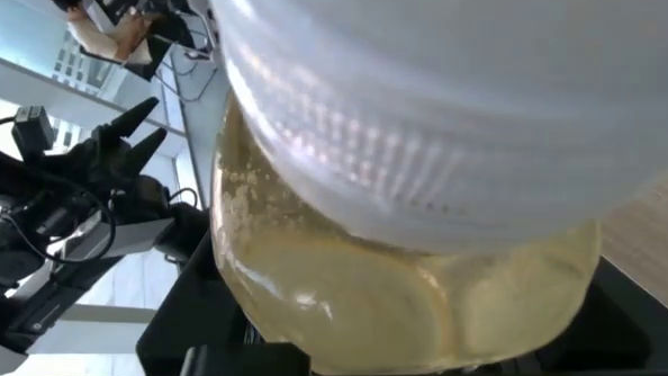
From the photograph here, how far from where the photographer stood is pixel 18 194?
1.461 ft

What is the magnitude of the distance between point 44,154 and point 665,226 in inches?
26.11

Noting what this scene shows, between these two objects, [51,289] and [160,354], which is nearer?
[160,354]

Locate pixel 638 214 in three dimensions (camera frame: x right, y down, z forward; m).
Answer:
(0.261, 0.023, 0.315)

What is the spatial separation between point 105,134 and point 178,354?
527 mm

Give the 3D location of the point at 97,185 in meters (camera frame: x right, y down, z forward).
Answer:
(-0.310, -0.004, 0.479)

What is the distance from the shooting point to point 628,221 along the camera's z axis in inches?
12.52

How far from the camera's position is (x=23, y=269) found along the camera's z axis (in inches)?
19.59

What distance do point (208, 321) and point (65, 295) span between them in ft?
2.033

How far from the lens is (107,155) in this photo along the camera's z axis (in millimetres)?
489

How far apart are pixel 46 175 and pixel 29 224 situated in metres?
0.070

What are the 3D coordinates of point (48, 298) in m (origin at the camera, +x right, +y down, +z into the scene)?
(-0.417, 0.162, 0.536)

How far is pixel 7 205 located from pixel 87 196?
0.087m

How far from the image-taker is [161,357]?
0.216 ft

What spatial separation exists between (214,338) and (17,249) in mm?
565

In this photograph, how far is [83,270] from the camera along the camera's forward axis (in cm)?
53.4

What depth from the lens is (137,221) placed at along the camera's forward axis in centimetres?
53.0

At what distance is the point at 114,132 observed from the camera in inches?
20.14

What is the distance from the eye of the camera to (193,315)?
73 millimetres
